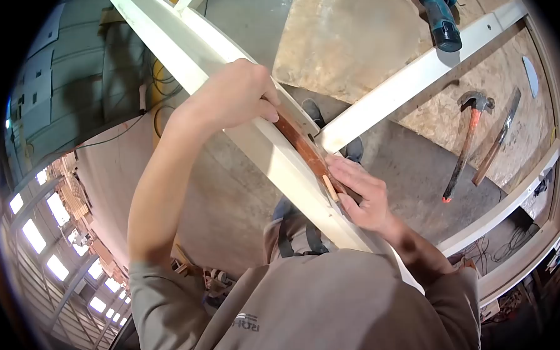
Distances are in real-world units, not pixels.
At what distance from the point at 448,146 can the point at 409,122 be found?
0.113m

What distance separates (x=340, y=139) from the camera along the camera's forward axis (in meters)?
0.333

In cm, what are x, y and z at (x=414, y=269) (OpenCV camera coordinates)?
(27.9, 19.8, 29.5)

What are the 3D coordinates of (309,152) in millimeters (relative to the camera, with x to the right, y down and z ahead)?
(43, -33, 283)

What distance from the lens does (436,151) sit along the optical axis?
104.3 centimetres

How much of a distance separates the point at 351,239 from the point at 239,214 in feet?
5.409

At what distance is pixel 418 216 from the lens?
1.285m

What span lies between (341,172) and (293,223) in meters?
0.289

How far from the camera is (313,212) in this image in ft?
0.940

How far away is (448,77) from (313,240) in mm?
455

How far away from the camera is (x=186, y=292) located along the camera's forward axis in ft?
0.725

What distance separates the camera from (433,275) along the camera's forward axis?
0.816 ft

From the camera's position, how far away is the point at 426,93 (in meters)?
0.260

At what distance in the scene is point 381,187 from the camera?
0.278 meters

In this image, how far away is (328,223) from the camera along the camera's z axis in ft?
0.943

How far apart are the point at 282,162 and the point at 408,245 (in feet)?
0.902

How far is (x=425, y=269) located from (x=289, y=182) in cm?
32.7

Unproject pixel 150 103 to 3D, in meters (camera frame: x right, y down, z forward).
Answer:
(-1.318, -0.723, 1.517)
